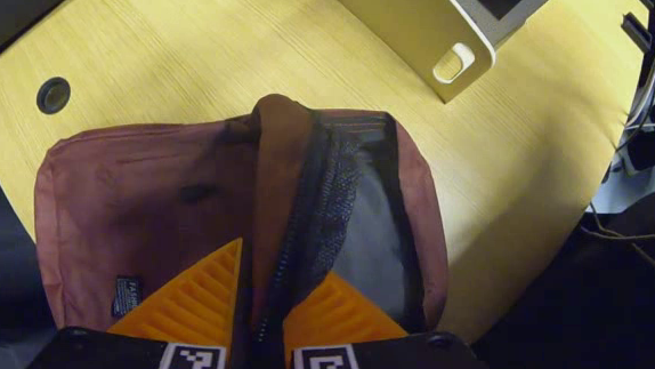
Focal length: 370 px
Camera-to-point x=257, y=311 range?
Its depth is about 0.108 m.
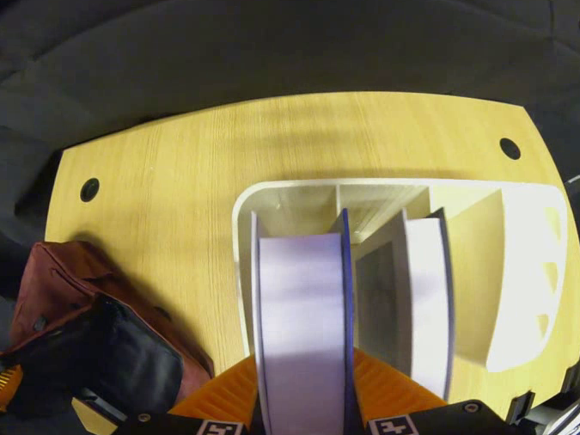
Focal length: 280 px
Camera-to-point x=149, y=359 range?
Its depth is about 0.317 m.
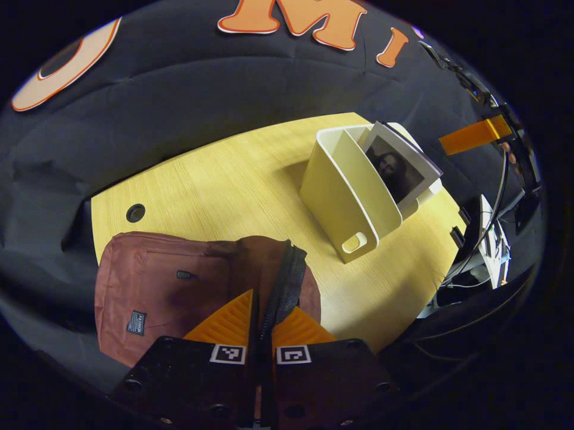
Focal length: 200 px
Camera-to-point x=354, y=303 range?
Its depth is about 0.363 m.
